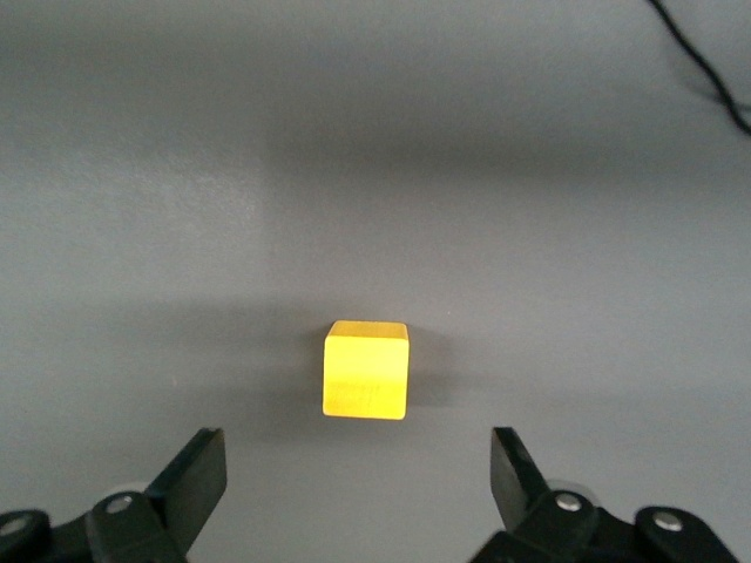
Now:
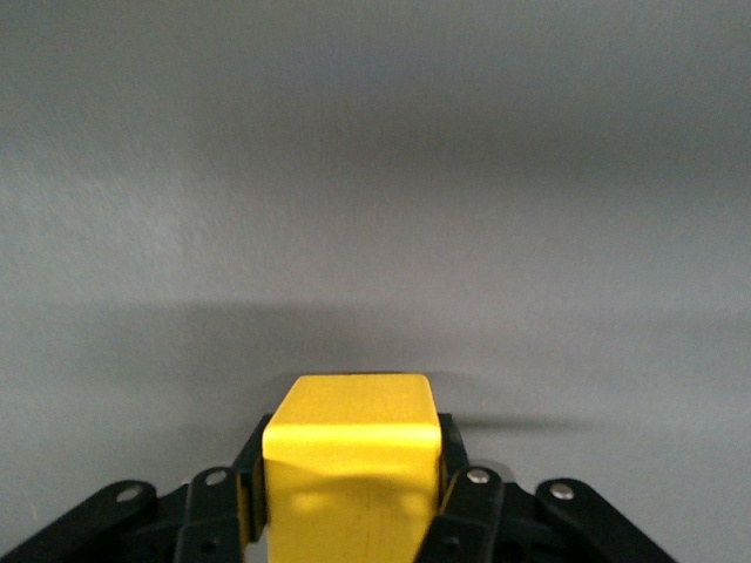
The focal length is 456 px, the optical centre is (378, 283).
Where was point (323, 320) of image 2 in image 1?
[349, 261]
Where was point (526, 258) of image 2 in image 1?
[474, 222]
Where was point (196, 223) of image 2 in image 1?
[271, 201]
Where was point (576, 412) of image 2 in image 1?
[505, 317]
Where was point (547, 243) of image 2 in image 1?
[487, 212]
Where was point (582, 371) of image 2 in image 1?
[509, 291]
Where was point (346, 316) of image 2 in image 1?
[364, 258]
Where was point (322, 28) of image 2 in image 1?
[347, 78]
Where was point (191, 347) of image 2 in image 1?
[268, 278]
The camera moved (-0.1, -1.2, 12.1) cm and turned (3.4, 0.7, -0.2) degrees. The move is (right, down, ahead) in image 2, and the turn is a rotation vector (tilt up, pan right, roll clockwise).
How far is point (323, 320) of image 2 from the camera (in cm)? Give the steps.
In image 1: (349, 261)
Lens distortion: small
With the camera's turn undone = (349, 261) rotated by (-3.4, -0.7, 0.2) degrees = (343, 288)
Shift in y = 288 − 320 = -32 px
Pixels from centre = 288 − 283 = 5 px
Depth = (focal length × move down − pixels from centre × move ahead) ÷ shift = (456 × (-1.2) − 5 × 12.1) ÷ (-32) = (-547.2 − 60.5) ÷ (-32) = -607.7 ÷ (-32) = 19.0 cm
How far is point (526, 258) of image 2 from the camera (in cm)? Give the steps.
In image 1: (474, 222)
Lens distortion: small
With the camera's turn undone = (474, 222) rotated by (-3.4, -0.7, 0.2) degrees = (468, 250)
Shift in x = 468 − 526 = -58 px
Pixels from centre = 468 − 378 = 90 px
Depth = (focal length × move right − pixels from centre × move ahead) ÷ shift = (456 × (-0.1) − 90 × 12.1) ÷ (-58) = (-45.6 − 1089) ÷ (-58) = -1134.6 ÷ (-58) = 19.6 cm
